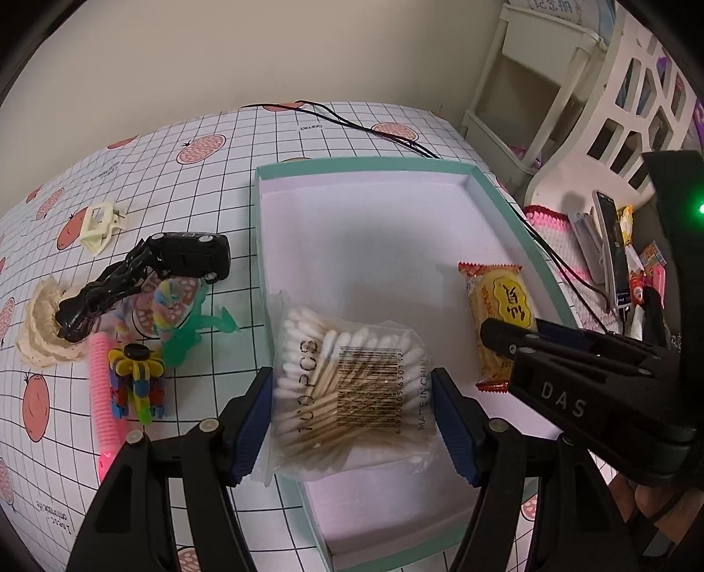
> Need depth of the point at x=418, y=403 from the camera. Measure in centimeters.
Roughly 9.7 cm
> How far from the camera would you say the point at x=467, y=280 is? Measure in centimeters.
Roughly 18.6 cm
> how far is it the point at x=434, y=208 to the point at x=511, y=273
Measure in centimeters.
Roughly 10.3 cm
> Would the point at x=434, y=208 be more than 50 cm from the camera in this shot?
No
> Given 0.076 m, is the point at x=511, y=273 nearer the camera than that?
No
